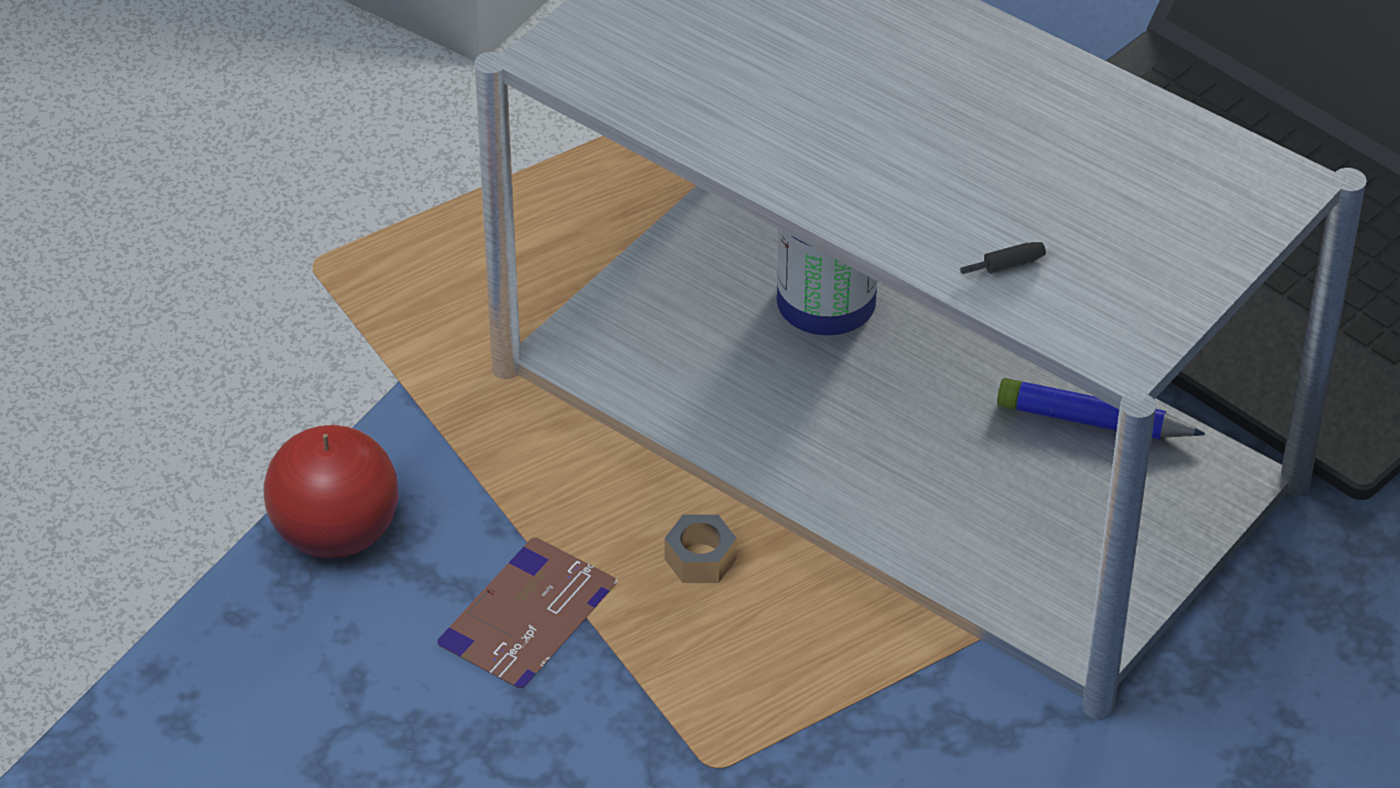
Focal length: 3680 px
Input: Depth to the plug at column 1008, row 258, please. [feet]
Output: 5.6
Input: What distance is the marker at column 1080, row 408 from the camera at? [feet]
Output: 6.4
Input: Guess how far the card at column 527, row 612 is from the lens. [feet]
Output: 6.1
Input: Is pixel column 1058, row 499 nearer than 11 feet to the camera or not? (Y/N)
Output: Y
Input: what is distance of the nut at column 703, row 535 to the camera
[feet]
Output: 6.2
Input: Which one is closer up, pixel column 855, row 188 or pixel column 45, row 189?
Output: pixel column 855, row 188
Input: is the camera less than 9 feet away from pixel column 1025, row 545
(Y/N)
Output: Y
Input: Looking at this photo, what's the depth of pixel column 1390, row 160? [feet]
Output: 6.8
